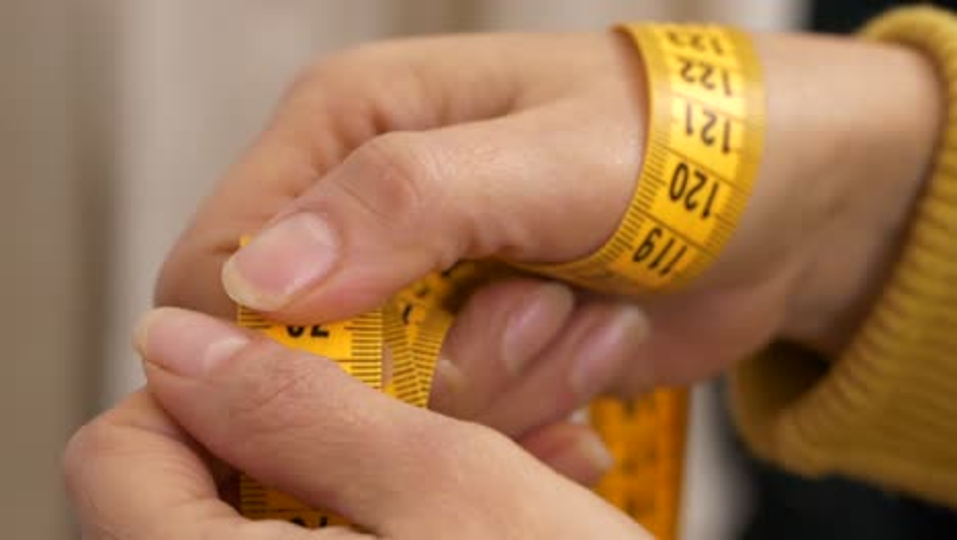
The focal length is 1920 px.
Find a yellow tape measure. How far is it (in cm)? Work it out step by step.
Location: (684, 162)
Endpoints: (639, 293), (728, 29)
Size in the image = √((728 − 639)² + (293 − 29)²) = 279 px
Physical size ≈ 4.3 cm
Distance from the camera = focal length × physical size / size in the image = 1920 × 4.3 / 279 = 29.6 cm
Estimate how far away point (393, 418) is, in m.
0.248
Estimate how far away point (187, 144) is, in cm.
38.8
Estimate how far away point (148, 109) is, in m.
0.377
